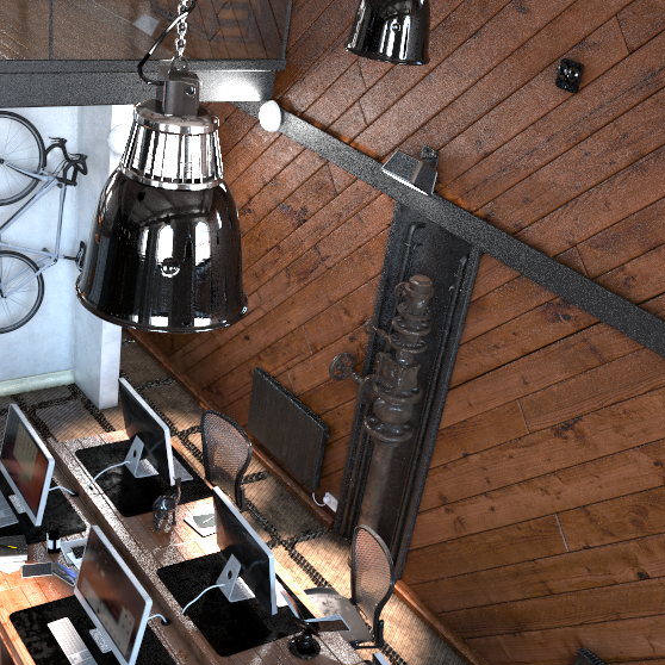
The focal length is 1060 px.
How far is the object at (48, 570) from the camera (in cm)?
630.3
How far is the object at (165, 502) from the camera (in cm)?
684.4
